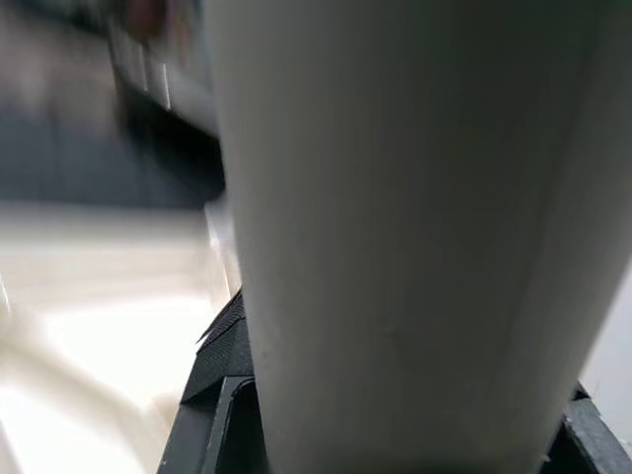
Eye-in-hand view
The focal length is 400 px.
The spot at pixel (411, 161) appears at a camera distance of 4 cm.
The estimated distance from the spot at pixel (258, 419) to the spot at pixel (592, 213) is 6 cm.
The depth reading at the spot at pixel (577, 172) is 4 cm.
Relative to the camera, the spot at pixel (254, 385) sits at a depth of 7 cm.
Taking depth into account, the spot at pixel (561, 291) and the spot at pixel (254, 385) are 5 cm apart.
